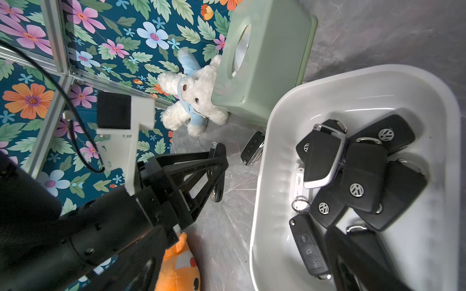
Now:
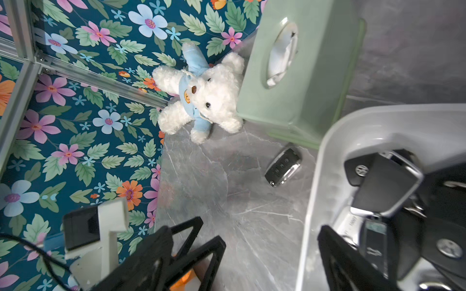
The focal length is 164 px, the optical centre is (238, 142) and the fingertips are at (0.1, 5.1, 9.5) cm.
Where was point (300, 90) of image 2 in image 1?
[249, 76]
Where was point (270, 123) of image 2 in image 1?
[231, 106]
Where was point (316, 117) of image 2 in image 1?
[270, 100]
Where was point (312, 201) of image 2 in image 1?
[262, 164]
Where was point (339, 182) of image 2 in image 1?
[291, 156]
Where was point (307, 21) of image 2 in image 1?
[257, 21]
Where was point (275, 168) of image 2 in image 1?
[247, 149]
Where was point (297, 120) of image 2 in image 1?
[247, 100]
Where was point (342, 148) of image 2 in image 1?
[291, 126]
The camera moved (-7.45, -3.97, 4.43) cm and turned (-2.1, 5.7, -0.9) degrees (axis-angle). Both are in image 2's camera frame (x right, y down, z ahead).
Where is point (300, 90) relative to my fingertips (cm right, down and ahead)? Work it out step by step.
Match in image 1: (249, 76)
Lens distortion: small
With the camera's turn undone = (249, 76) rotated by (2.1, -5.7, 0.9) degrees = (234, 69)
Parallax in x = 234 - 300 = -66 px
Pixels from centre = 234 - 238 = -4 px
Depth = (focal length * move right - pixels from centre * move ahead) / parallax = (164 * (-7.45) - (-4) * 4.43) / (-66) = (-1221.8 - (-17.72)) / (-66) = -1204.08 / (-66) = 18.2 cm
Right of the camera ≈ 6.9 cm
Down from the camera ≈ -5.4 cm
From the fingertips = (right, down, depth) - fingertips = (6.9, -5.4, 18.2) - (0.1, 5.1, 9.5) = (6.8, -10.5, 8.7) cm
If I closed now, would that point be between the fingertips? no
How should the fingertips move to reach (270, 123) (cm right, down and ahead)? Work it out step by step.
Match in image 1: (231, 106)
Lens distortion: small
With the camera's turn undone = (231, 106) rotated by (2.1, -5.7, 0.9) degrees = (215, 99)
Parallax in x = 215 - 270 = -55 px
Pixels from centre = 215 - 238 = -23 px
Depth = (focal length * move right - pixels from centre * move ahead) / parallax = (164 * (-7.45) - (-23) * 4.43) / (-55) = (-1221.8 - (-101.89)) / (-55) = -1119.91 / (-55) = 20.4 cm
Right of the camera ≈ 3.9 cm
Down from the camera ≈ -2.2 cm
From the fingertips = (right, down, depth) - fingertips = (3.9, -2.2, 20.4) - (0.1, 5.1, 9.5) = (3.8, -7.3, 10.9) cm
If I closed now, would that point be between the fingertips? no
